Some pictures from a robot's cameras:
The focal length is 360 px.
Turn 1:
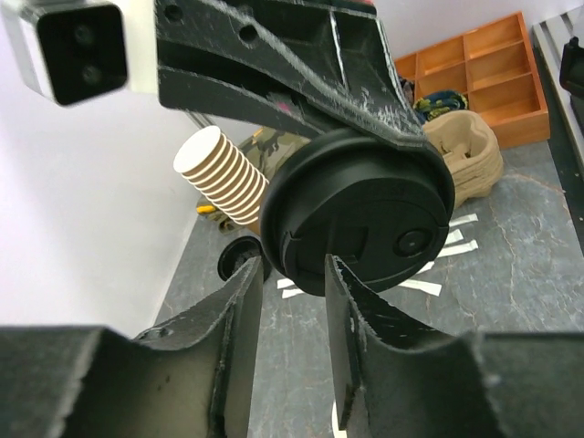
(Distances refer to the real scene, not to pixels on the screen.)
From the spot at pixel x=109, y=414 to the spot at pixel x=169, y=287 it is 77.5 cm.
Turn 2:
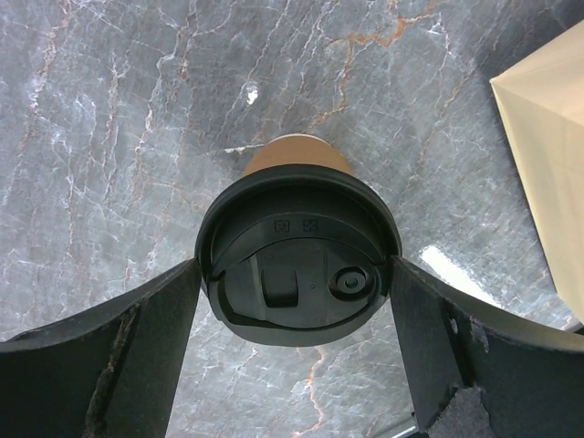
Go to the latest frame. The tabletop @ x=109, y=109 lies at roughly 20.8 cm from the camera.
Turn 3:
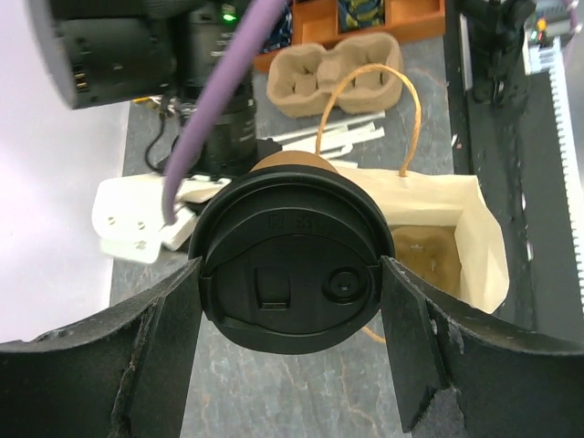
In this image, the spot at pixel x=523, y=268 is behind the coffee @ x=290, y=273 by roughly 34.6 cm.
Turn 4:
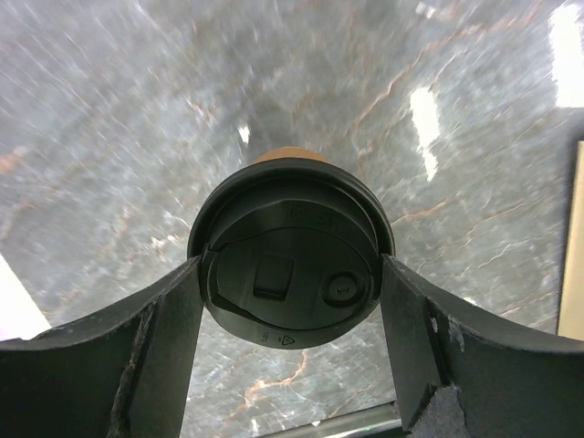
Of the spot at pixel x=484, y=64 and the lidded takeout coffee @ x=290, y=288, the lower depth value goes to the lidded takeout coffee @ x=290, y=288.
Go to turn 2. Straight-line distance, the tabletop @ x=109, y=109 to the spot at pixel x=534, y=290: 33.7 cm.
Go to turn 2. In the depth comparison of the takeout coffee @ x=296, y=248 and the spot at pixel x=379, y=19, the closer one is the takeout coffee @ x=296, y=248.
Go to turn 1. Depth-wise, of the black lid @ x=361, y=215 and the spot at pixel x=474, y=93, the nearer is the black lid @ x=361, y=215.
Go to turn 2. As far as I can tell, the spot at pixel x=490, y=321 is 8.0 cm from the camera.
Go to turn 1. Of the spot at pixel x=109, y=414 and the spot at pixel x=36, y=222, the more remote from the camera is the spot at pixel x=36, y=222.
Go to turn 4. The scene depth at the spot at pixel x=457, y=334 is 7.7 cm.
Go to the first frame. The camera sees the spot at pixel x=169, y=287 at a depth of 75.8 cm.
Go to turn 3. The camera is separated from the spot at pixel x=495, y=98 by 53.3 cm.
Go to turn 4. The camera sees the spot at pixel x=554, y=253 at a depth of 29.3 cm.
